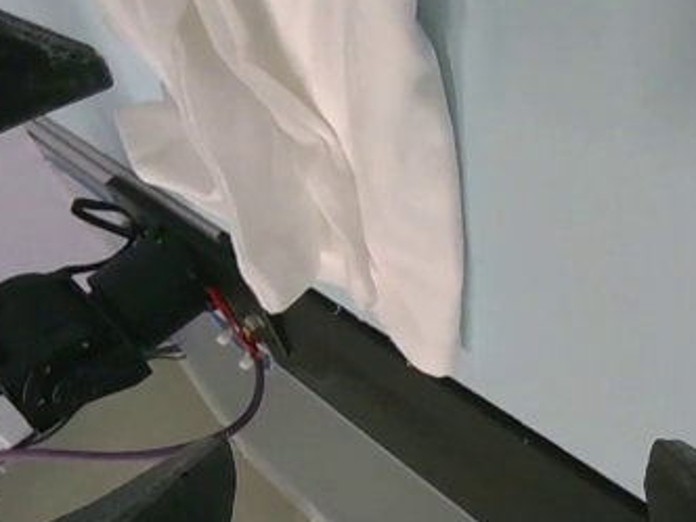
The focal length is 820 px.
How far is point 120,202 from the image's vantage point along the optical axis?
633 millimetres

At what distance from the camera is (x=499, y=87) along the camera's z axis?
0.690 ft

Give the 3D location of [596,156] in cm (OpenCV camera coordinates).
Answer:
(6.0, -2.5, 19.6)

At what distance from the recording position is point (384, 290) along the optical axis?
30.3 cm

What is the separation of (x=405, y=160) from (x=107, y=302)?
1.142 feet

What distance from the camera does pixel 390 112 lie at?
0.757 feet

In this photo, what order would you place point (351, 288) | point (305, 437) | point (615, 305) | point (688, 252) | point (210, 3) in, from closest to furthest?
point (688, 252), point (615, 305), point (210, 3), point (351, 288), point (305, 437)

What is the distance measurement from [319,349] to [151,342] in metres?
0.133

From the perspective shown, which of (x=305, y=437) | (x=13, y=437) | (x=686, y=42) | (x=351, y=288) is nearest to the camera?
(x=686, y=42)

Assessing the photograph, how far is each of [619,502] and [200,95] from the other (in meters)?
0.208

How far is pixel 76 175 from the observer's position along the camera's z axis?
0.755 m

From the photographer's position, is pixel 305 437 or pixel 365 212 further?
pixel 305 437

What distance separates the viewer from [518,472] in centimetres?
35.4

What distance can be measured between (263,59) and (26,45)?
106mm

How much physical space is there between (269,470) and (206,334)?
320 mm

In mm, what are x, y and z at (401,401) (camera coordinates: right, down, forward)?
(28, 73, 422)

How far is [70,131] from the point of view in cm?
67.4

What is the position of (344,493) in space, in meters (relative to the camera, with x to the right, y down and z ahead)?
(-0.003, 0.205, 0.712)

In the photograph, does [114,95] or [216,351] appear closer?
[114,95]

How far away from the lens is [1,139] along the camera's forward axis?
31.44 inches

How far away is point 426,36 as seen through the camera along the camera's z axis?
0.711ft

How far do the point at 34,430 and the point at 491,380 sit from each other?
0.317 m

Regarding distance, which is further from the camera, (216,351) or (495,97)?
(216,351)
